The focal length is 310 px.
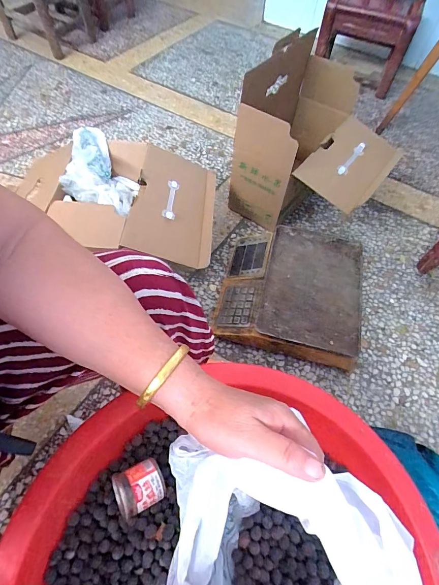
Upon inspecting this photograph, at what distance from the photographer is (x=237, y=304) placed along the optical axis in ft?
2.60

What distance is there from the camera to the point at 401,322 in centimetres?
85.9

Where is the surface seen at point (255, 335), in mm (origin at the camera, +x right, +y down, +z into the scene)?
(83, 99, 724)

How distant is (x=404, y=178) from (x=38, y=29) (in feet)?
6.19

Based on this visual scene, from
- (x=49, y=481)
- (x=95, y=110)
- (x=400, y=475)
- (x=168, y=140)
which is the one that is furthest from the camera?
(x=95, y=110)

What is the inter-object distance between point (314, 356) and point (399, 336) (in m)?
0.28

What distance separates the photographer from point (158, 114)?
1.34 meters

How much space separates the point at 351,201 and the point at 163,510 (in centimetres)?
78.3

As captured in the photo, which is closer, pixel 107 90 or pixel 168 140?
pixel 168 140

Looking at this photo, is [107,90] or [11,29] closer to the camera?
[107,90]

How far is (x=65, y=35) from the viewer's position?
1.75 m

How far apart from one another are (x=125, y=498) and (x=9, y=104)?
5.344 ft

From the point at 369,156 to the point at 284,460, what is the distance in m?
0.91

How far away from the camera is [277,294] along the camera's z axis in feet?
2.52

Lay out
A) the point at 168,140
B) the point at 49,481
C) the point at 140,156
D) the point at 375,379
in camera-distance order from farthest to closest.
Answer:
the point at 168,140 → the point at 140,156 → the point at 375,379 → the point at 49,481

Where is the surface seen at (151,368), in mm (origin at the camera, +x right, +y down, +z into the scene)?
(-54, 60, 249)

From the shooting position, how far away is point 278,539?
1.304 feet

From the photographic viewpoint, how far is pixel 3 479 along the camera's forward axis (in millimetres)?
630

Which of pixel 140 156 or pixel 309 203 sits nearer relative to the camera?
pixel 140 156

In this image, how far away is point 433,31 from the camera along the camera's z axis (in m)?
1.31

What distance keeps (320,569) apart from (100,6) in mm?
2421

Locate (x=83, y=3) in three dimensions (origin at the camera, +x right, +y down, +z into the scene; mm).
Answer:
(-716, -1516, 1649)

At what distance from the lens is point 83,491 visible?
41.5 centimetres
